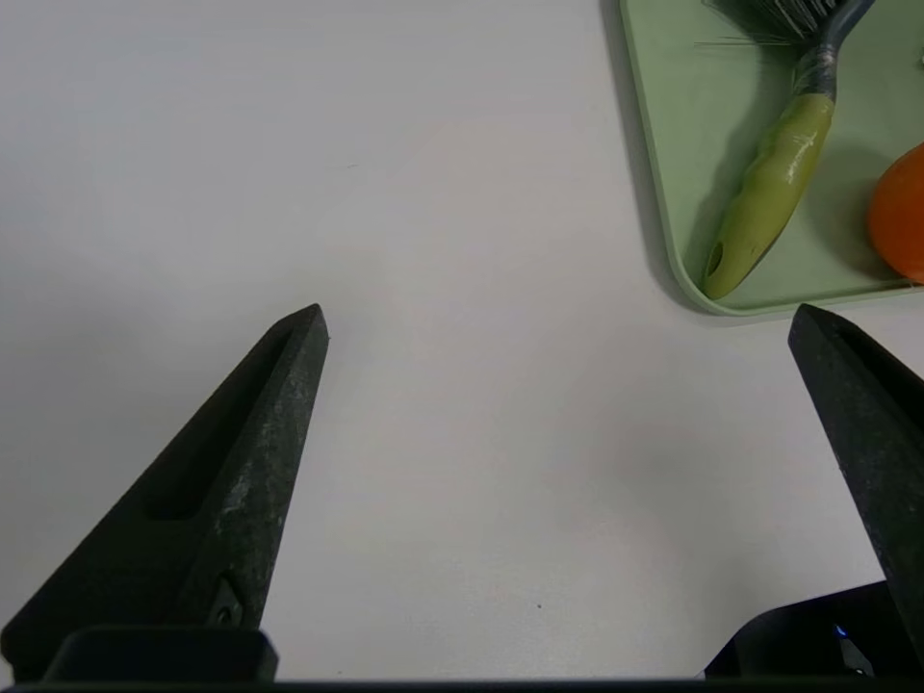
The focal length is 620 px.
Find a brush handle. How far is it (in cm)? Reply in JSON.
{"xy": [755, 218], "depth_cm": 29.5}
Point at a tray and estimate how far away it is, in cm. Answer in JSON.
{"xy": [712, 89], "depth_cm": 33.0}
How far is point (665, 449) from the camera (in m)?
0.30
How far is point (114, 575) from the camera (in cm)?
6.8
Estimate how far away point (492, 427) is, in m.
0.28
